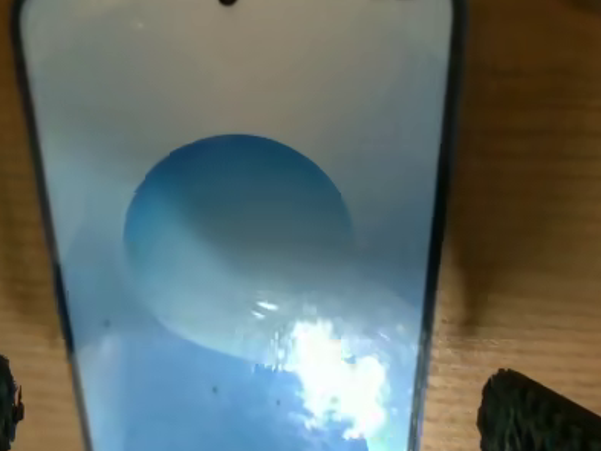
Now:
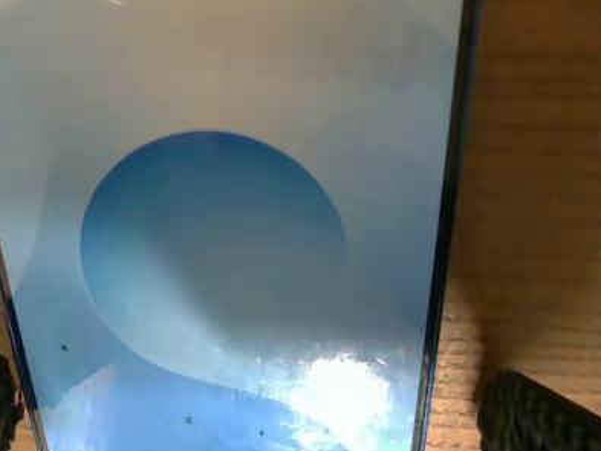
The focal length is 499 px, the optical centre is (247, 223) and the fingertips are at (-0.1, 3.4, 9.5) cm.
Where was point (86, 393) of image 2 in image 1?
[122, 364]
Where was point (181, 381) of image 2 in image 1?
[207, 354]
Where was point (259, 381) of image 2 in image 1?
[277, 354]
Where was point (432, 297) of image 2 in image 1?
[427, 287]
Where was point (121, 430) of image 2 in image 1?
[151, 397]
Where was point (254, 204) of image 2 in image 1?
[276, 198]
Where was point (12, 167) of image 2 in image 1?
[70, 165]
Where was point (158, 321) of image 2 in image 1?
[189, 300]
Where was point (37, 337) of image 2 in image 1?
[83, 314]
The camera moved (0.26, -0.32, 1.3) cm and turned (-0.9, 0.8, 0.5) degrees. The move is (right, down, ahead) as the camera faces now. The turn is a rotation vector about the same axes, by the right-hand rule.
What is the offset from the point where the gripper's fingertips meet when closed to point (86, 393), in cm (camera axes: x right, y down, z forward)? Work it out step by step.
In image 1: (122, 364)
Lens distortion: small
With the camera's turn undone = (122, 364) rotated by (0.9, -0.8, -0.5) degrees = (116, 357)
Shift in y = 357 - 393 = -36 px
Pixels from centre = 357 - 223 = 134 px
Depth = (focal length * move down - pixels from centre * move ahead) / shift = (499 * (-0.32) - 134 * 1.3) / (-36) = (-159.68 - 174.2) / (-36) = -333.88 / (-36) = 9.3 cm
Right of the camera = (x - centre x) * depth / focal length = (86 - 247) * 9.3 / 499 = -3.0 cm
Down from the camera = (y - centre y) * depth / focal length = (393 - 223) * 9.3 / 499 = 3.2 cm
From the fingertips = (right, down, depth) - fingertips = (-3.0, 3.2, 9.3) - (-0.1, 3.4, 9.5) = (-2.9, -0.2, -0.2) cm
Is that point where the fingertips would close? maybe
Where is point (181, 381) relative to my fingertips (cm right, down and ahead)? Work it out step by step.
In image 1: (207, 354)
Lens distortion: small
With the camera's turn undone = (207, 354) rotated by (0.9, -0.8, -0.5) degrees = (201, 346)
Shift in y = 346 - 381 = -35 px
Pixels from centre = 346 - 223 = 123 px
Depth = (focal length * move down - pixels from centre * move ahead) / shift = (499 * (-0.32) - 123 * 1.3) / (-35) = (-159.68 - 159.9) / (-35) = -319.58 / (-35) = 9.1 cm
Right of the camera = (x - centre x) * depth / focal length = (181 - 247) * 9.1 / 499 = -1.2 cm
Down from the camera = (y - centre y) * depth / focal length = (381 - 223) * 9.1 / 499 = 2.9 cm
From the fingertips = (right, down, depth) - fingertips = (-1.2, 2.9, 9.1) - (-0.1, 3.4, 9.5) = (-1.1, -0.5, -0.4) cm
Is that point where the fingertips would close? yes
